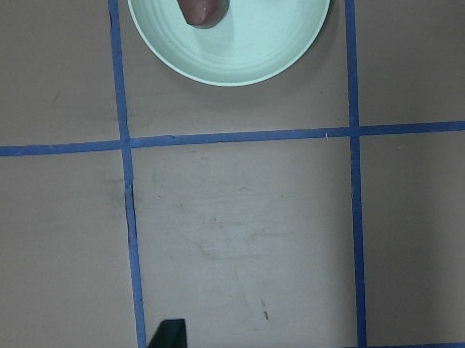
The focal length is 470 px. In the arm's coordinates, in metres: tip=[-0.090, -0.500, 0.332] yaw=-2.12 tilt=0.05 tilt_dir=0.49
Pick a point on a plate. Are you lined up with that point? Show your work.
Plate: pixel (268, 29)
Going straight down, the gripper lands at: (314, 189)
Offset right in the image: about -0.047 m
Offset up in the image: about 0.165 m
Image right, in the arm's axes = (cos(yaw), sin(yaw)) = (cos(-2.12), sin(-2.12)) = (-0.522, -0.853)
Image up, in the arm's axes = (-sin(yaw), cos(yaw)) = (0.853, -0.522)
Move = offset right * image right + offset up * image up = -0.047 * (-0.522, -0.853) + 0.165 * (0.853, -0.522) = (0.165, -0.046) m
Goal = tip + move = (-0.090, -0.500) + (0.165, -0.046) = (0.075, -0.546) m
Length of the move = sqrt(0.165^2 + (-0.046)^2) = 0.171 m
Lined up (within 0.02 m)? 0.171 >= 0.02, so no
